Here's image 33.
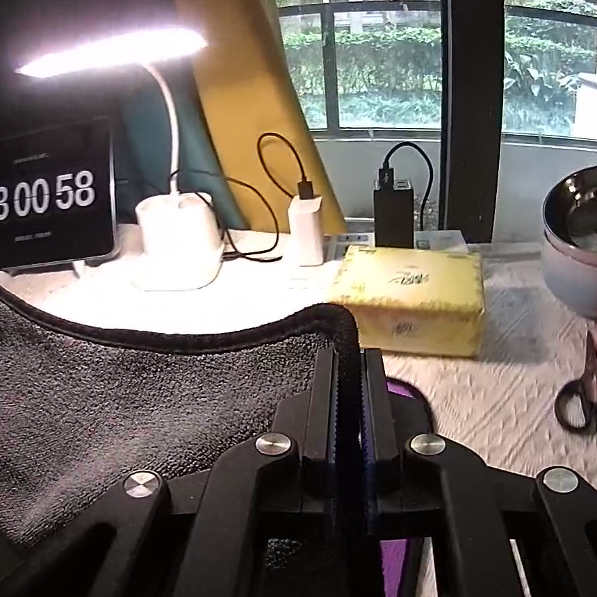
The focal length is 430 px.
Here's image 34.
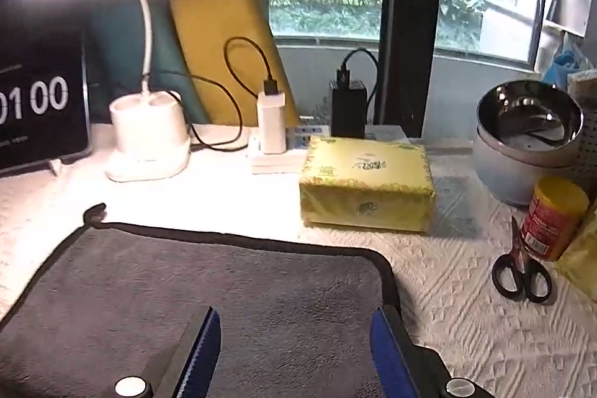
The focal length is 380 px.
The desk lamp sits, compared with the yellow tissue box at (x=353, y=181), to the left in the photo.
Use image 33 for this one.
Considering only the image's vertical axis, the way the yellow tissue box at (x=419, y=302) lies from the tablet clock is down.
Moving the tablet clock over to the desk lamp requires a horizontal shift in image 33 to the right.
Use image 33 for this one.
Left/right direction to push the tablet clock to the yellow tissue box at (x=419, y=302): right.
